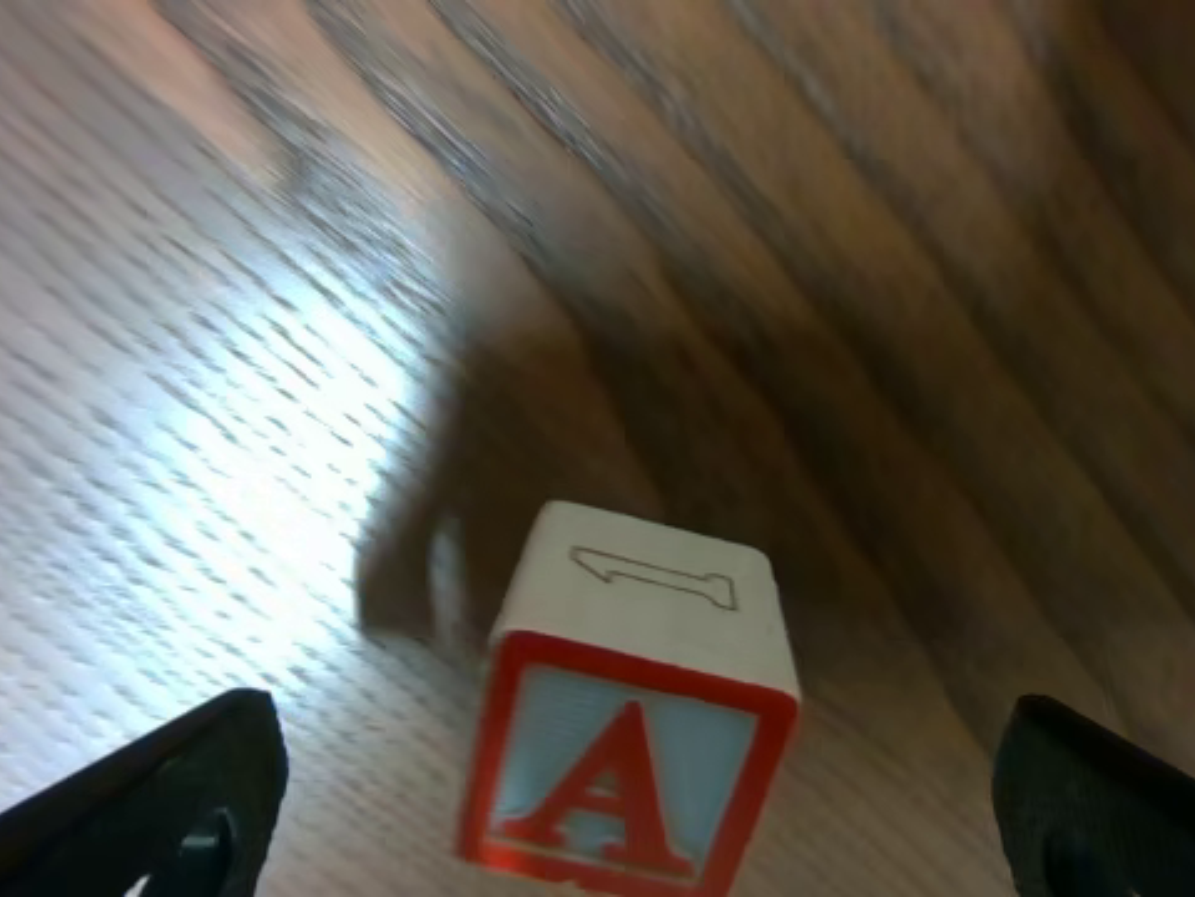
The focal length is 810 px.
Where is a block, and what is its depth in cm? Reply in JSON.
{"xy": [638, 713], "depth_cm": 7.8}
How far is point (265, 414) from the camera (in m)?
0.10
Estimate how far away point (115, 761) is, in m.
0.07
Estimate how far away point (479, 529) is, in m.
0.10
